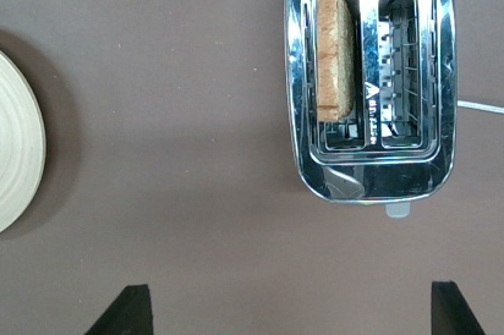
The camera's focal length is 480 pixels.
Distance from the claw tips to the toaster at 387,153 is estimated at twenty-eight centimetres.
